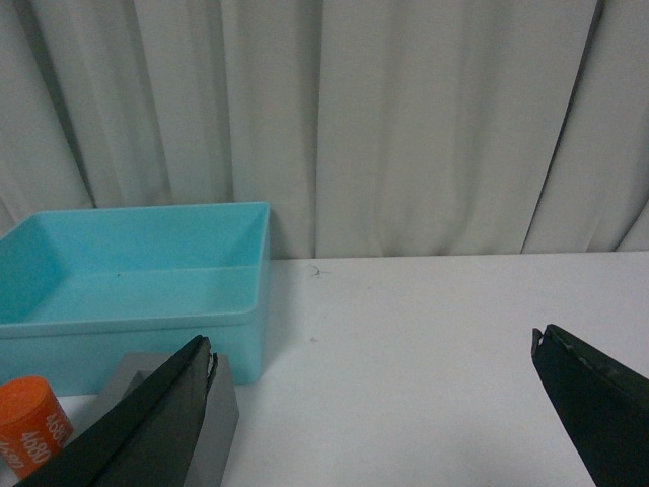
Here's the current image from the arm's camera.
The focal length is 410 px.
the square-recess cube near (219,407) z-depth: 0.33 m
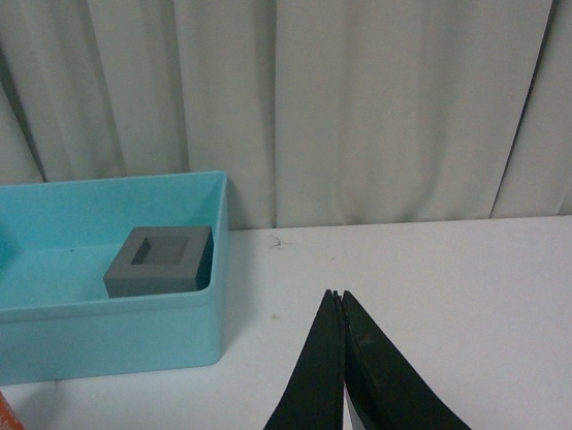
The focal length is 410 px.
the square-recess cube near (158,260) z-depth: 0.44 m
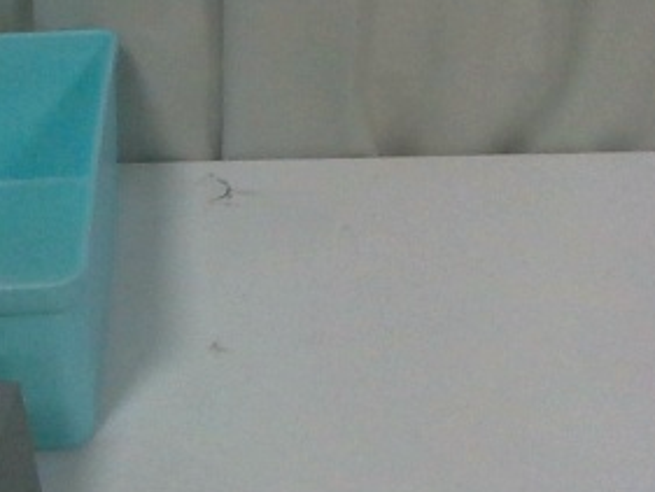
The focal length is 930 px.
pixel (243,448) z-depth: 0.43 m
